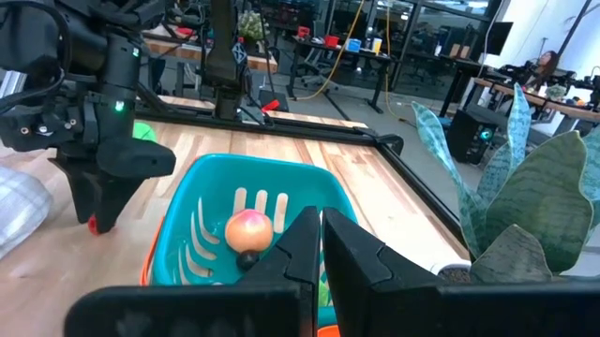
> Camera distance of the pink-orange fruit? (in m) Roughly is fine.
0.39 m.
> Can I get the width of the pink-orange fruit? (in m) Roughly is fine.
0.06 m.
